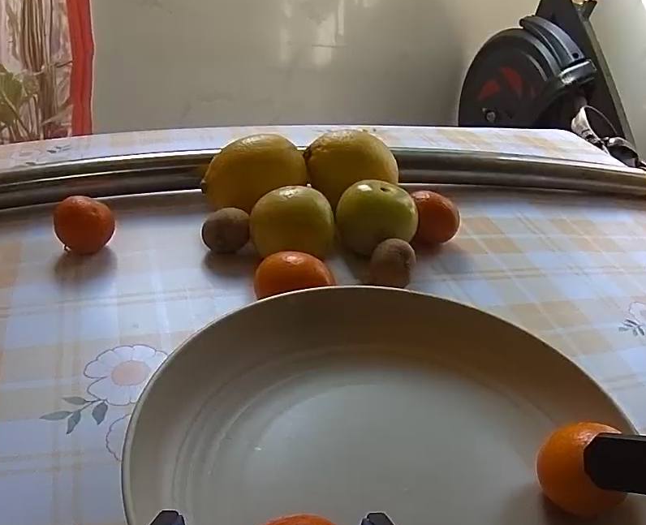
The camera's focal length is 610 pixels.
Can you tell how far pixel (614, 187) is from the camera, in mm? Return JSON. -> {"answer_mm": 524}
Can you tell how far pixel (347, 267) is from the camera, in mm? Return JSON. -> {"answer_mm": 351}
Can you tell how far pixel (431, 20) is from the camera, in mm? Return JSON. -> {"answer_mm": 1575}
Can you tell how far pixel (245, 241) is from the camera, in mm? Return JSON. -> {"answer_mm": 345}
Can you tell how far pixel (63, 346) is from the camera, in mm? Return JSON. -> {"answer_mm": 263}
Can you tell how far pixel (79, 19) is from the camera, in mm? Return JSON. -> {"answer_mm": 1111}
